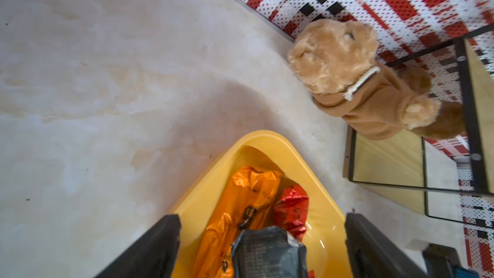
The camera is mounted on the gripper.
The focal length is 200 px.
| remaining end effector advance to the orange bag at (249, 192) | 4.2 inches. |
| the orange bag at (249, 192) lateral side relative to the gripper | Left. |
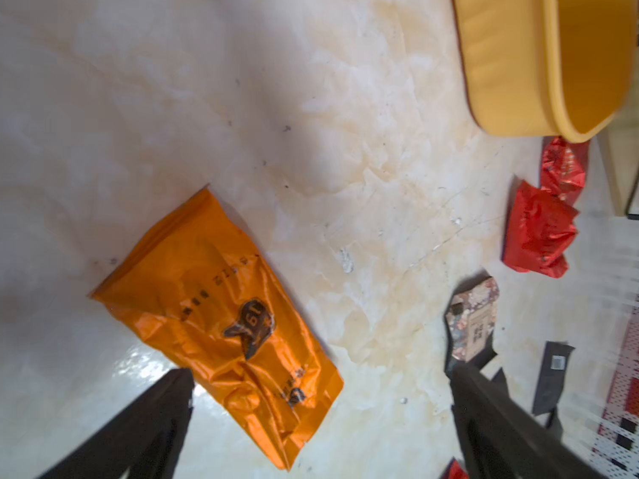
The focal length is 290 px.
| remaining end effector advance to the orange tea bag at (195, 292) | 1.3 inches. |
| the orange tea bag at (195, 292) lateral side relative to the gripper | Left. |
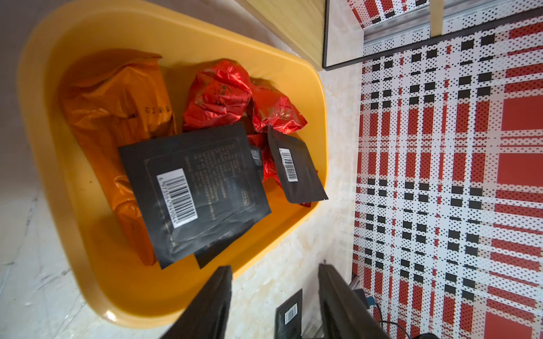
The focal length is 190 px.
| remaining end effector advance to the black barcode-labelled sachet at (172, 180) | 2.0 inches. |
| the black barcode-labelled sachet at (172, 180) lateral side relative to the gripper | Left. |
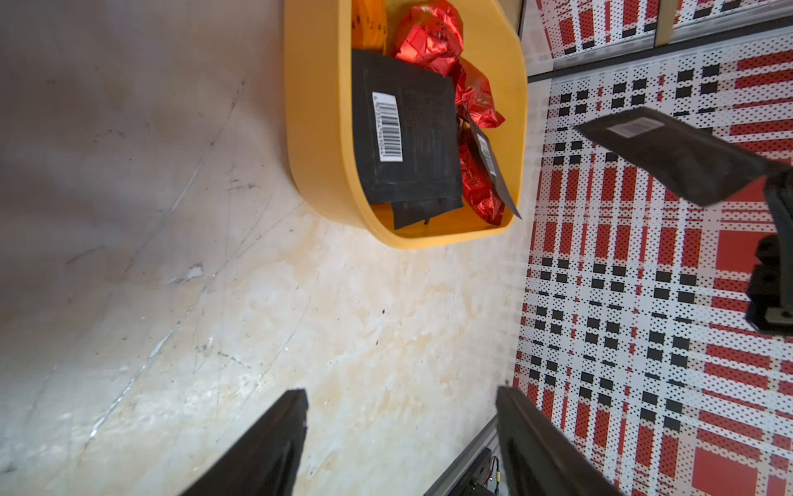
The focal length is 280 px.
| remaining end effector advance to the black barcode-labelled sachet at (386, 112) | 4.5 inches. |
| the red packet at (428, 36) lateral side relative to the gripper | Right. |
